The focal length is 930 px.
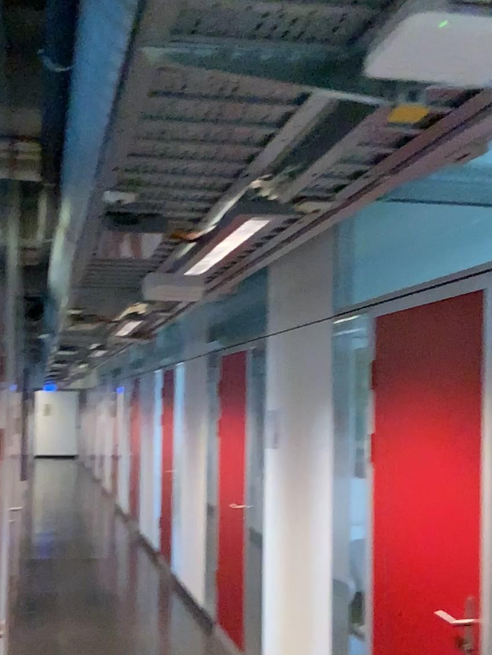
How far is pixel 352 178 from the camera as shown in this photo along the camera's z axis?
243 centimetres

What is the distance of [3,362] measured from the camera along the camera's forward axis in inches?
147

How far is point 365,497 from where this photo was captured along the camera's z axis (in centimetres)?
384

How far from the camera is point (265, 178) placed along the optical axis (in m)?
2.46

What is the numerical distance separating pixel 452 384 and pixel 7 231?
2.07 metres

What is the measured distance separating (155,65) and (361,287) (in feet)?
9.14

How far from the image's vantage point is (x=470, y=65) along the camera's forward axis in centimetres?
150

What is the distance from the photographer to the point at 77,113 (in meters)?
2.81

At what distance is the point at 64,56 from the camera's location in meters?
2.87

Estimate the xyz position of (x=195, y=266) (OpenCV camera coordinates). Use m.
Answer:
(-0.20, -0.23, 3.58)

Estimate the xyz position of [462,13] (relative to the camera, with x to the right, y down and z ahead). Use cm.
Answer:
(31, -46, 140)

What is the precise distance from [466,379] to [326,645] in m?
1.81

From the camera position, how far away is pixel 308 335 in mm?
4638

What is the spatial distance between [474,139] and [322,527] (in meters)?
2.60

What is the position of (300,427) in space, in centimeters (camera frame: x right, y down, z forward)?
(28, 51, 471)

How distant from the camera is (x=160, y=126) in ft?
6.71
